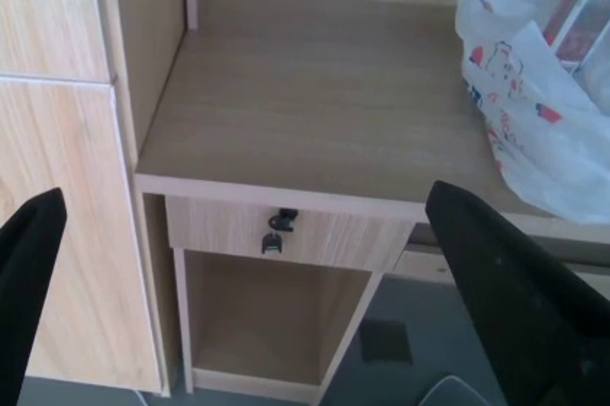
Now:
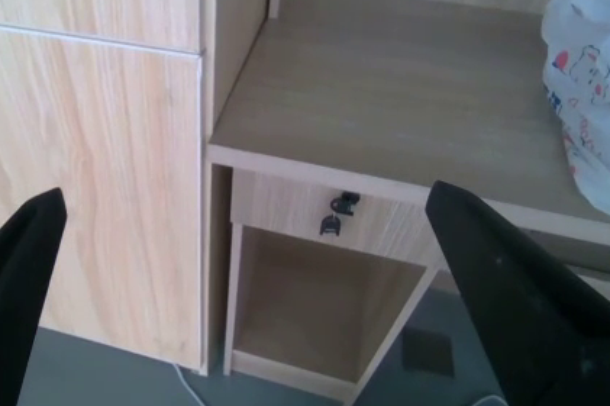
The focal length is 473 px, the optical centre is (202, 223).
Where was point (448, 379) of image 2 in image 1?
[406, 364]
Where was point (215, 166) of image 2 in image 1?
[145, 194]
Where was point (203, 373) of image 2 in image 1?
[165, 394]
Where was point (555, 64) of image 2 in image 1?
[472, 59]
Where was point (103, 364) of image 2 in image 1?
[61, 400]
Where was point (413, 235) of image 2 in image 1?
[355, 244]
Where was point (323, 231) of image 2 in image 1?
[265, 248]
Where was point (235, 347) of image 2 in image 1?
[194, 365]
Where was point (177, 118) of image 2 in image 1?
[97, 150]
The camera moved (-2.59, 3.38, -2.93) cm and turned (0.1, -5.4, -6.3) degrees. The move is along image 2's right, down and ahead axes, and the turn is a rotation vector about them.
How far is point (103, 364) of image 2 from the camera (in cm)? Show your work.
In image 1: (61, 400)
Lens distortion: small
Corrected for the turn = (61, 400) rotated by (-0.1, 5.4, 6.3) degrees = (90, 383)
Parallax in y = 383 - 364 = 19 px
Pixels from centre = 383 - 223 = 160 px
Depth = (focal length · move down - pixels from centre · move ahead) / parallax = (473 · 3.38 - 160 · (-2.93)) / 19 = (1598.74 - (-468.8)) / 19 = 2067.54 / 19 = 108.8 cm
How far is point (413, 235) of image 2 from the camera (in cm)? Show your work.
In image 1: (355, 244)
Lens distortion: small
Corrected for the turn = (355, 244) rotated by (-0.1, 5.4, 6.3) degrees = (402, 265)
Parallax in y = 265 - 235 = 30 px
Pixels from centre = 265 - 223 = 42 px
Depth = (focal length · move down - pixels from centre · move ahead) / parallax = (473 · 3.38 - 42 · (-2.93)) / 30 = (1598.74 - (-123.06)) / 30 = 1721.8 / 30 = 57.4 cm
